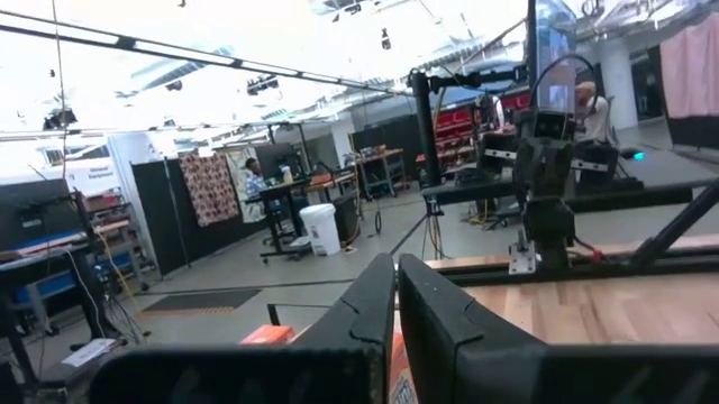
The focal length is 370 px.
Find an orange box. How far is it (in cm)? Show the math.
Pixel: (271, 334)
Opposite edges: (249, 334), (293, 333)
Apparent span = √((293 - 249)² + (334 - 333)²) = 44 px
Real span ≈ 4.9 cm
Depth = focal length · real span / apparent span = 370 · 4.9 / 44 = 41.2 cm
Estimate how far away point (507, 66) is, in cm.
127.4
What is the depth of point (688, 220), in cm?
59.8
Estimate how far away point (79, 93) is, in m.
4.899
